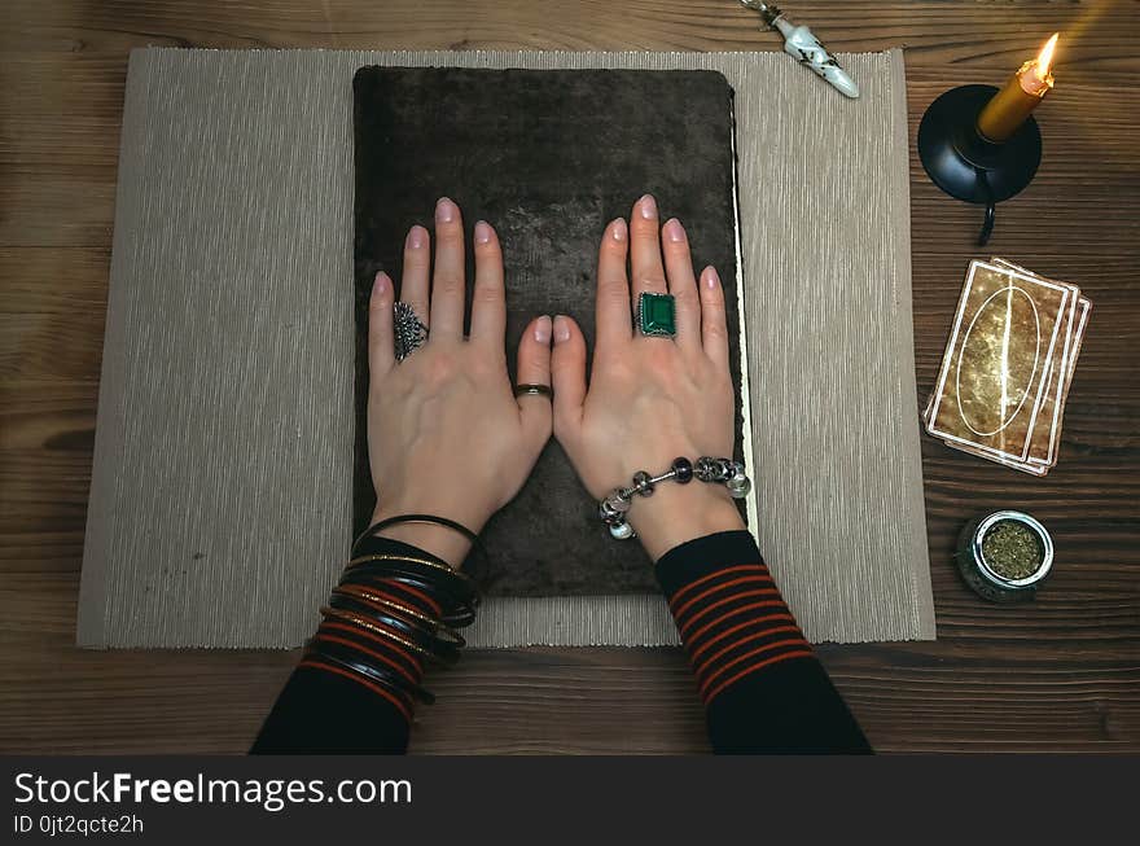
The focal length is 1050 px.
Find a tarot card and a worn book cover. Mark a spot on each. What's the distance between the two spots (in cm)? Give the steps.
Tarot card: at (1000, 359), depth: about 61.0 cm
Worn book cover: at (548, 242), depth: about 59.6 cm
Gap in the image plane: about 27.0 cm
Depth gap = 61.0 - 59.6 = 1.4 cm
Distance = sqrt(gap in the image plane^2 + depth gap^2) = sqrt(27.0^2 + 1.4^2) = 27.0 cm
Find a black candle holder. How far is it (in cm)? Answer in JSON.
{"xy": [976, 152], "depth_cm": 60.9}
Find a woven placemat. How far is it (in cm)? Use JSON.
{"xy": [285, 354], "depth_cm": 60.3}
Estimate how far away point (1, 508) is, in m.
0.594
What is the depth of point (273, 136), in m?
0.624
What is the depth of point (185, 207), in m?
0.616
